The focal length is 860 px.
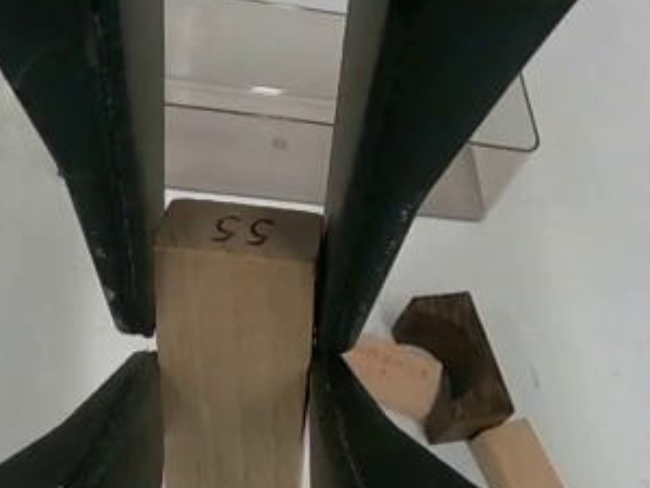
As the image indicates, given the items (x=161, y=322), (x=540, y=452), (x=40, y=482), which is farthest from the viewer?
(x=540, y=452)

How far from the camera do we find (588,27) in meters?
0.58

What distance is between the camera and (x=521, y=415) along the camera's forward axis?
39.8cm

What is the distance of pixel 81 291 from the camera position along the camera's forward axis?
373 millimetres

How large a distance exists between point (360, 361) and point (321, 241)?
24.2 centimetres

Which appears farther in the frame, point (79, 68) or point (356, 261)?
point (356, 261)

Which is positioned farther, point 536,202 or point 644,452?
point 536,202

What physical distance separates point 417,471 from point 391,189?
0.04 metres

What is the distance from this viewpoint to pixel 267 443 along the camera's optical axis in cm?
15.3

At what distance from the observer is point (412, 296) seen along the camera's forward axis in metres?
0.42

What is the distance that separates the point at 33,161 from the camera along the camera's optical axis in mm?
405

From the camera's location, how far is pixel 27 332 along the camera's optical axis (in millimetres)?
355

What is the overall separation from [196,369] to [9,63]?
0.07m

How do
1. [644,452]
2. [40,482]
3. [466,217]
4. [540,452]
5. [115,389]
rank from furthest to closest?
[466,217] → [644,452] → [540,452] → [115,389] → [40,482]

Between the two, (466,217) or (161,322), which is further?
(466,217)

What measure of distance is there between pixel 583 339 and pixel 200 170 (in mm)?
208

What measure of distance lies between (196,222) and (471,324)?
26.2cm

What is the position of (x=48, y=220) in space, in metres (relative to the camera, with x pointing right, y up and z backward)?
(-0.128, 0.011, -0.389)

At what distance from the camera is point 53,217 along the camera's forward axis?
39.0 cm

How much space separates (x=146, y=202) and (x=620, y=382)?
0.35m

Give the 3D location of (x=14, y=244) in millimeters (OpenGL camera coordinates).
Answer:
(-140, 0, -377)

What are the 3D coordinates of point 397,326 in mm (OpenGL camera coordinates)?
(33, -38, -396)

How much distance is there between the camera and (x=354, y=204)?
116 mm
